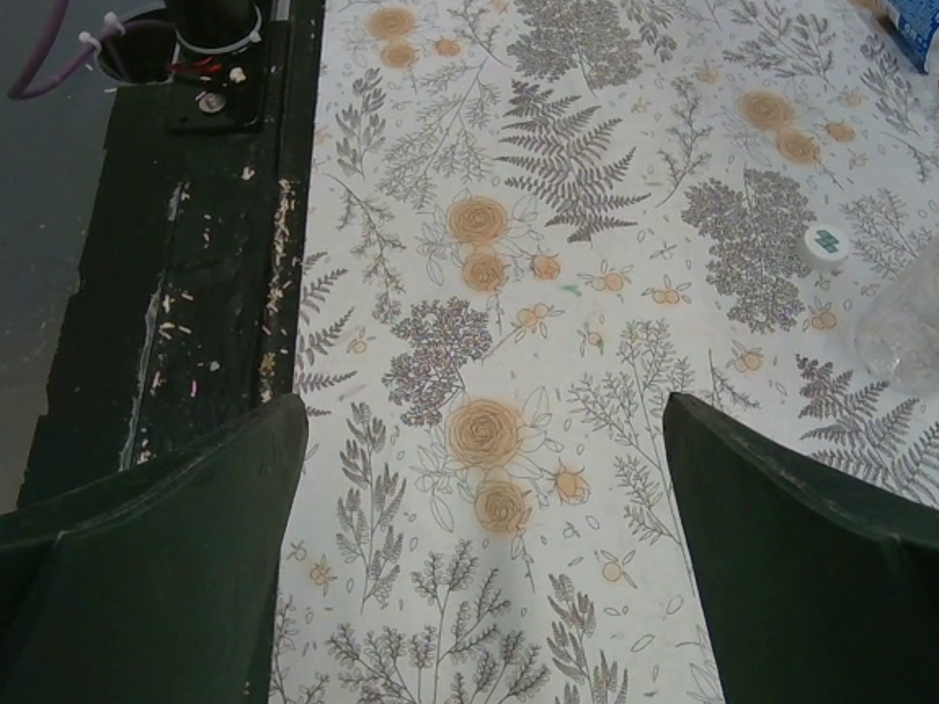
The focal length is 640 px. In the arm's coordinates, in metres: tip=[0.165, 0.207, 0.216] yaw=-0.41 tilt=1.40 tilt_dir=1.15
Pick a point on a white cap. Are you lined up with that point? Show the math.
White cap: at (825, 247)
Going straight down, the gripper lands at: (479, 568)
Gap right in the image: about 0.217 m
Gap up in the image: about 0.189 m
Image right, in the arm's axes = (cos(yaw), sin(yaw)) = (cos(-0.41), sin(-0.41)) = (0.917, -0.399)
Image up, in the arm's axes = (-sin(yaw), cos(yaw)) = (0.399, 0.917)
Move = gap right * image right + gap up * image up = 0.217 * (0.917, -0.399) + 0.189 * (0.399, 0.917) = (0.274, 0.087) m
Target = tip + move = (0.165, 0.207) + (0.274, 0.087) = (0.439, 0.294) m
Distance to move = sqrt(0.274^2 + 0.087^2) = 0.287 m
Lined up (within 0.02 m)? 0.287 >= 0.02, so no
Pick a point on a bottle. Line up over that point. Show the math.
Bottle: at (938, 320)
Going straight down, the gripper lands at: (479, 568)
Gap right in the image: about 0.226 m
Gap up in the image: about 0.104 m
Image right, in the arm's axes = (cos(yaw), sin(yaw)) = (cos(-0.41), sin(-0.41)) = (0.917, -0.399)
Image up, in the arm's axes = (-sin(yaw), cos(yaw)) = (0.399, 0.917)
Move = gap right * image right + gap up * image up = 0.226 * (0.917, -0.399) + 0.104 * (0.399, 0.917) = (0.249, 0.005) m
Target = tip + move = (0.165, 0.207) + (0.249, 0.005) = (0.414, 0.212) m
Distance to move = sqrt(0.249^2 + 0.005^2) = 0.249 m
Lined up before the move (within 0.02 m)? 0.249 >= 0.02, so no
